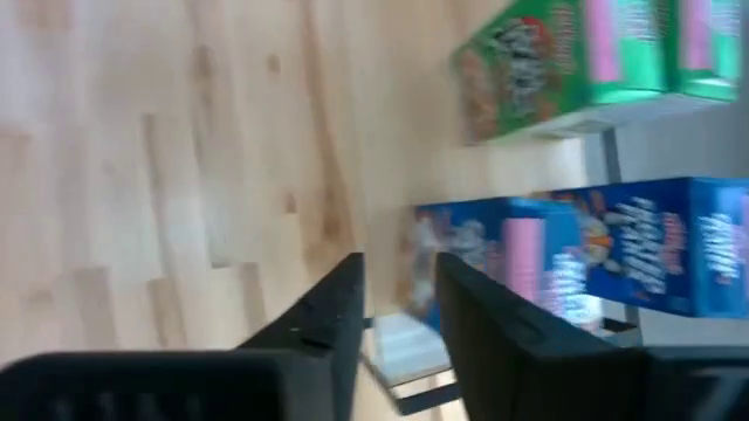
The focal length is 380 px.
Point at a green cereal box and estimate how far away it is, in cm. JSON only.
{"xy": [557, 66], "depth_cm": 19.1}
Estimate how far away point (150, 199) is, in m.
0.35
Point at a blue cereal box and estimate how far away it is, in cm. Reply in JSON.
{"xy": [664, 226], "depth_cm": 20.3}
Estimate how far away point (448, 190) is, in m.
0.28
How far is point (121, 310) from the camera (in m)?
0.35
